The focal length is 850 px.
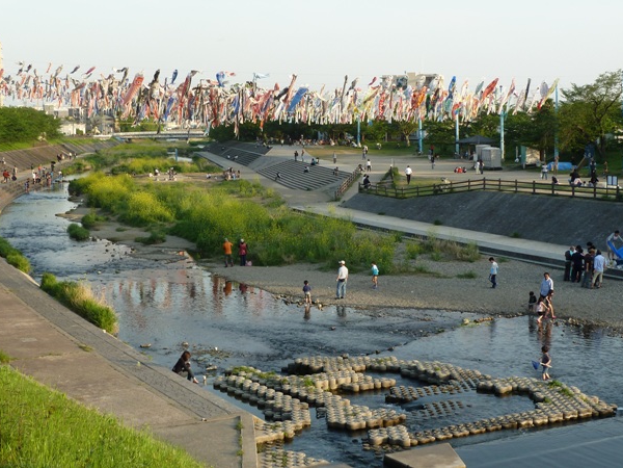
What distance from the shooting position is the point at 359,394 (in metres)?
18.8

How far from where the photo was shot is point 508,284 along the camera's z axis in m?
29.8

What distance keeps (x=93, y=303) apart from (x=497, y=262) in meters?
16.4

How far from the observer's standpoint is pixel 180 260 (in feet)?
128

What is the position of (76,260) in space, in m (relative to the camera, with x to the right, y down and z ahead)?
(-11.02, 1.24, 39.53)

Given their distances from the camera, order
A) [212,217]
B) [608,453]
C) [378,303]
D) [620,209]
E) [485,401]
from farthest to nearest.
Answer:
[212,217], [620,209], [378,303], [485,401], [608,453]

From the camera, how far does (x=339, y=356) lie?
2144 centimetres

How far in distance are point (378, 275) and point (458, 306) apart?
5.65m

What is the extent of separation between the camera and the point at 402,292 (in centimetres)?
2947

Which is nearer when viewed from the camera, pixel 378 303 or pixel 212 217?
pixel 378 303

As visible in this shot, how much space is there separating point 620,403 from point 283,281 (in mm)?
16337

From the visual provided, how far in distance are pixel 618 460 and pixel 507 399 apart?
3653 mm

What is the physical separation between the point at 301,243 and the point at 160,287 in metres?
7.48

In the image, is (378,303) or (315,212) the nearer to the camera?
(378,303)

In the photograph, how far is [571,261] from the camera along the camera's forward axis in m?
29.7

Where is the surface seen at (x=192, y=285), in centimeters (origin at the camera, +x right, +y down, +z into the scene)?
(-459, 199, 3272)

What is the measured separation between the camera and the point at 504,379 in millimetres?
19140

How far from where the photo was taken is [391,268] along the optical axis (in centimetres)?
3320

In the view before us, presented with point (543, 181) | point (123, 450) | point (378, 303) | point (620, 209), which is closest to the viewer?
point (123, 450)

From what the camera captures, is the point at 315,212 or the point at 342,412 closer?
the point at 342,412

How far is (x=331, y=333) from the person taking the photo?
24326mm

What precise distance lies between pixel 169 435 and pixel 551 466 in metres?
6.44

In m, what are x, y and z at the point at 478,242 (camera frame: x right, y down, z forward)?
(7.39, 0.39, 37.99)
